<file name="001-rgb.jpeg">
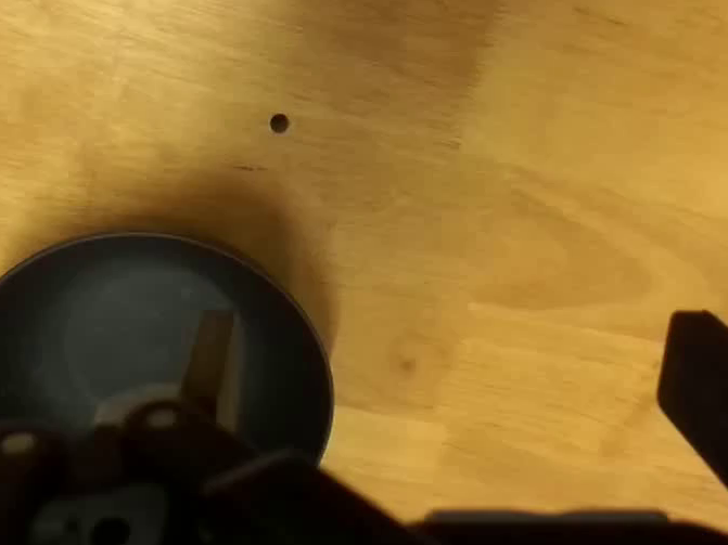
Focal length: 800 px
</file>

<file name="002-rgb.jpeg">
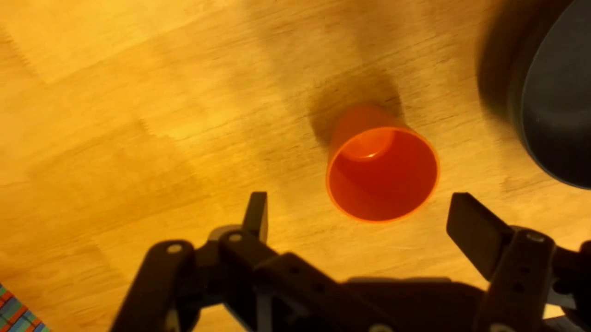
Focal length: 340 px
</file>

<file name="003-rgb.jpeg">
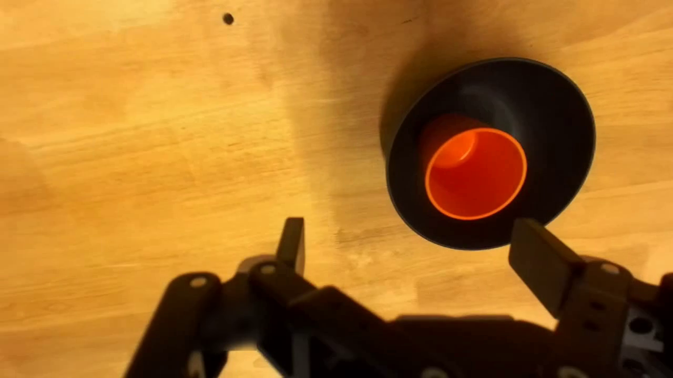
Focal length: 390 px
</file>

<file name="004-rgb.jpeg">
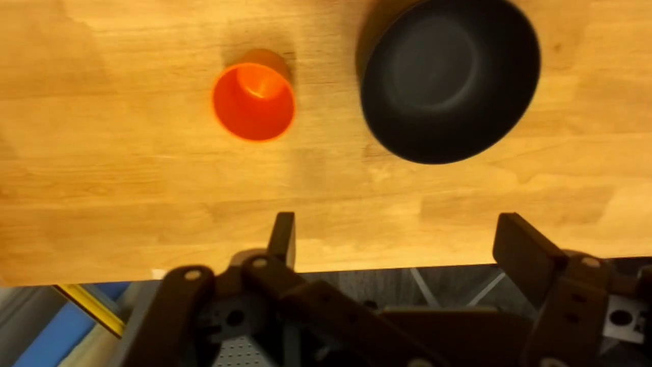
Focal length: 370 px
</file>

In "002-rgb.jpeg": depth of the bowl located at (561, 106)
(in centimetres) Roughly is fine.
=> Roughly 29 cm
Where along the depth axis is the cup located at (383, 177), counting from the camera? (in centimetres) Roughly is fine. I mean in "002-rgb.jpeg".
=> Roughly 29 cm
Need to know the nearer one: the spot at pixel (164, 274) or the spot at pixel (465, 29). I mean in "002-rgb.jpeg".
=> The spot at pixel (164, 274)
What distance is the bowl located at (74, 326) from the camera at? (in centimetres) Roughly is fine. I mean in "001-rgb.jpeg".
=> Roughly 39 cm
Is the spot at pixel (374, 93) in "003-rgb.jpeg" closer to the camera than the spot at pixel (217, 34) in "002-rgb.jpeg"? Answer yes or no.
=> No
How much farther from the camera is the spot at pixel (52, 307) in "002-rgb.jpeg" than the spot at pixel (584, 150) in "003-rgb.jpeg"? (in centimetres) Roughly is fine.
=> 10 cm
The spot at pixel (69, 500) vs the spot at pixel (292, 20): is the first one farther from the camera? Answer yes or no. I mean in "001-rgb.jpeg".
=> No
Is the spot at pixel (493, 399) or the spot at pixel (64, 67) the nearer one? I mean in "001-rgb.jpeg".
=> The spot at pixel (64, 67)
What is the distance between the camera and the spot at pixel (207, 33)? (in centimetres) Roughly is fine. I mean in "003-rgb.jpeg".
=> Roughly 33 cm
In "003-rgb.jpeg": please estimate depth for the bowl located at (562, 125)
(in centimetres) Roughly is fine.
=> Roughly 33 cm
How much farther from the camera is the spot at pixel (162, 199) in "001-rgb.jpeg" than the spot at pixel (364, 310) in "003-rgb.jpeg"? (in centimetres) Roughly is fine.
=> 29 cm
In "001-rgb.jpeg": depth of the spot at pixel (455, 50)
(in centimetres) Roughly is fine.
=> Roughly 37 cm
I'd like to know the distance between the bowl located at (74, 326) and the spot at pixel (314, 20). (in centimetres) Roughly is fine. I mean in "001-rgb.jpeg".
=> Roughly 19 cm
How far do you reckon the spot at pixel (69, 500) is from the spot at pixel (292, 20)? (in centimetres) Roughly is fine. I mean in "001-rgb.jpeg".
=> Roughly 29 cm
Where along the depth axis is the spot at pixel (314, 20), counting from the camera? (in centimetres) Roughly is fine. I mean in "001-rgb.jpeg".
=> Roughly 36 cm
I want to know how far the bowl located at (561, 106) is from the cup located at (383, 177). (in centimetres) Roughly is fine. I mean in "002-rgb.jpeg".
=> Roughly 16 cm
